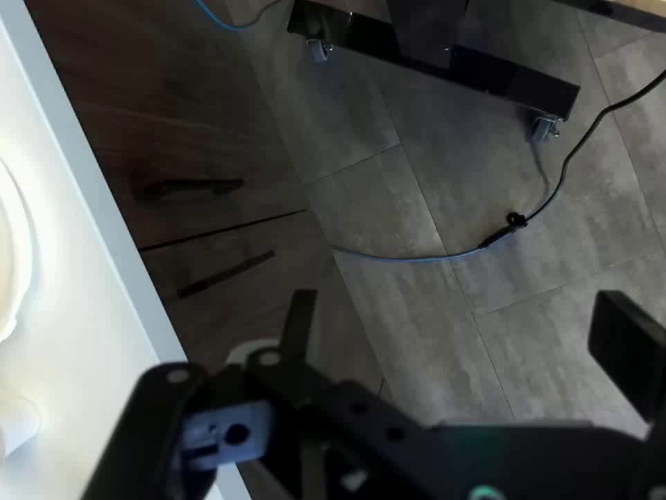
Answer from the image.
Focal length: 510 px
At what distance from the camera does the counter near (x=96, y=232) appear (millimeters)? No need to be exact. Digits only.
419
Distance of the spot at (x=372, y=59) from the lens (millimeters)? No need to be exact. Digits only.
1191
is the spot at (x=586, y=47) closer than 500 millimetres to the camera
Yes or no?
No
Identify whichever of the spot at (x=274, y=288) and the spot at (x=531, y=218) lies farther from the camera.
spot at (x=531, y=218)
